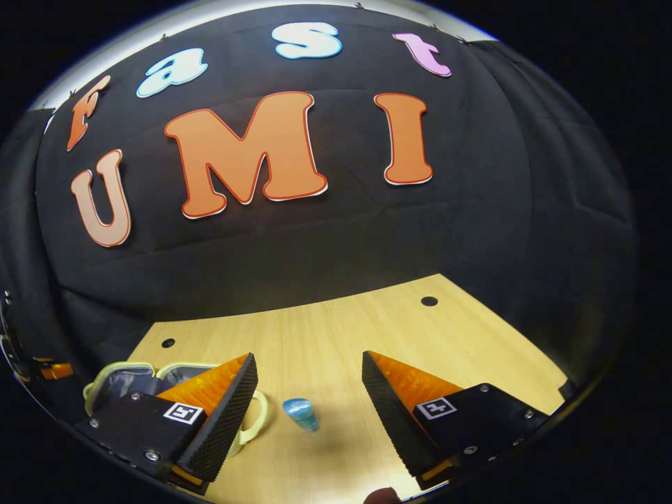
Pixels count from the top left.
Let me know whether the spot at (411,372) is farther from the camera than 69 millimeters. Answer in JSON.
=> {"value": true}
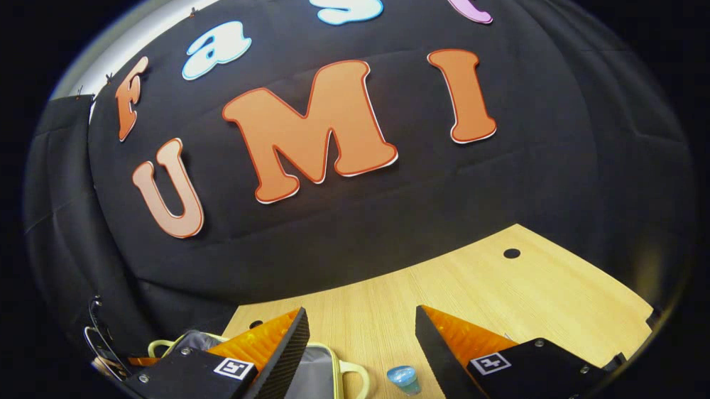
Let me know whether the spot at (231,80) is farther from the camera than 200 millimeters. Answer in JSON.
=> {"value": true}
